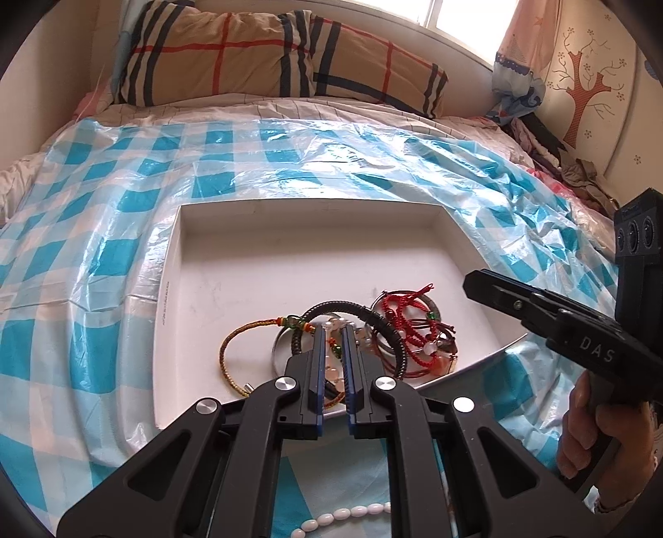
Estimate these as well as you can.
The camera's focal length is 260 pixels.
**What's the range from the camera to the surface at (131, 147)?**
~0.340 meters

**please estimate depth for the surface at (189, 157)**
~0.356 meters

**Is the surface at (255, 249) farther from the camera than the surface at (261, 315), or is it the other way around?**
the surface at (255, 249)

**What's the z-distance of the surface at (443, 315) from the camera?**
~0.219 meters

**Does the surface at (243, 372) sit beyond the 0.28 meters mark from the camera? True or false?**
false

**Could you work out the distance between the surface at (243, 372) and the surface at (255, 249)?**
~0.112 meters

**How far is the surface at (533, 156) located from the surface at (261, 315)?**
~1.382 meters

